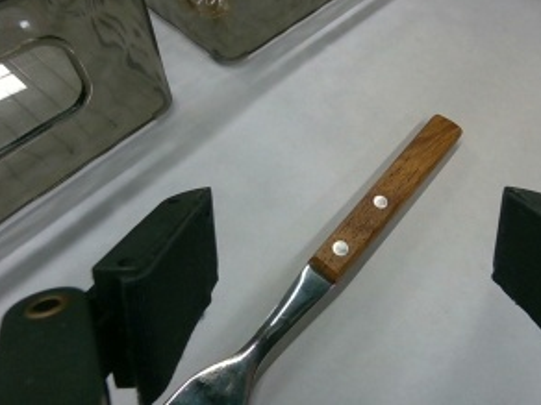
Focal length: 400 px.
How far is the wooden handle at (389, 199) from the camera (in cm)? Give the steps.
Physical span ≈ 1.4 cm
Edges: (372, 185), (399, 208)
Span in pixels = √((399 − 372)² + (208 − 185)²) = 35 px
Depth = focal length × physical span ÷ span in pixels = 400 × 1.4 ÷ 35 = 16.0 cm
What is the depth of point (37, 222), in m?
0.15
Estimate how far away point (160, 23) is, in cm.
21.4
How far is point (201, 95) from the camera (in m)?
0.19
